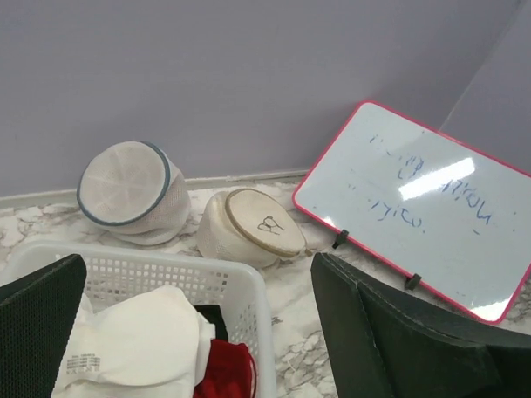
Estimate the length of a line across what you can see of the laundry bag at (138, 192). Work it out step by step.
True size ≈ 19.2 cm
Opposite edges: (89, 165), (185, 219)
Apparent size = √((185 - 89)² + (219 - 165)²) = 110 px
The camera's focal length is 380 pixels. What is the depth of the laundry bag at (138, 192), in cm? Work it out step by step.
Depth = focal length × true size / apparent size = 380 × 19.2 / 110 = 66.3 cm
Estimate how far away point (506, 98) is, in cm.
81.4
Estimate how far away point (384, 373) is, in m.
0.087
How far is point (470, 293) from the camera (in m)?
0.653
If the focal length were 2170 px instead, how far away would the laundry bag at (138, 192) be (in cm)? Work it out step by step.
Depth = focal length × true size / apparent size = 2170 × 19.2 / 110 = 378.8 cm
